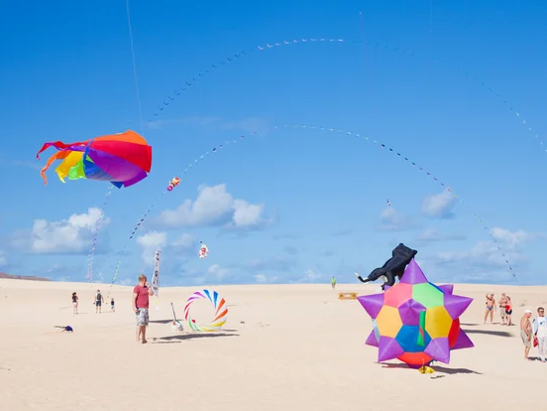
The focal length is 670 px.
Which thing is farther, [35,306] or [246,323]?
[35,306]

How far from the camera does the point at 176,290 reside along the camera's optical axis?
76.1 m

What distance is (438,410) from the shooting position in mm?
10848

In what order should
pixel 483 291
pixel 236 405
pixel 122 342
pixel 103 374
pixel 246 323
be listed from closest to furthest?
pixel 236 405 < pixel 103 374 < pixel 122 342 < pixel 246 323 < pixel 483 291

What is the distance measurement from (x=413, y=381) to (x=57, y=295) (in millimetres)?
48073

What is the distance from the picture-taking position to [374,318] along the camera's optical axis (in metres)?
15.2

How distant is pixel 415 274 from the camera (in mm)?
14952

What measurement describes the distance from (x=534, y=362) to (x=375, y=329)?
230 inches

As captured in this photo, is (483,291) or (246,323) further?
(483,291)

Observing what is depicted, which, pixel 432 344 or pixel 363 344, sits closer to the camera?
pixel 432 344

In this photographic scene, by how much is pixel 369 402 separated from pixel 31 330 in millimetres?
16546

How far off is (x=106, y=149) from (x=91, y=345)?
6166 mm

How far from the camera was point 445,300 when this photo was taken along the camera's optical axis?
47.8ft

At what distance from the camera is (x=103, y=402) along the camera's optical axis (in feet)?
35.0

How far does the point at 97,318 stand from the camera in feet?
109

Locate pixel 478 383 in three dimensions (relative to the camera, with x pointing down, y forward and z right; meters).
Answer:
(3.65, 13.69, 4.20)

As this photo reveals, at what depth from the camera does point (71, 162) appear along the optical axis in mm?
21315

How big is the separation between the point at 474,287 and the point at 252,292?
2805cm

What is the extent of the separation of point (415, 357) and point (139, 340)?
28.8 ft

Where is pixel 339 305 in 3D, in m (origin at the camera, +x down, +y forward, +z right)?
(6.16, 41.24, 4.07)

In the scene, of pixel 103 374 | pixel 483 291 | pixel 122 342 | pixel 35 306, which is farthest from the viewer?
pixel 483 291

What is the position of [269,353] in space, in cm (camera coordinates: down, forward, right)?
(394, 1772, -12)

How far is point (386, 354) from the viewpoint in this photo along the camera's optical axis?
1458cm
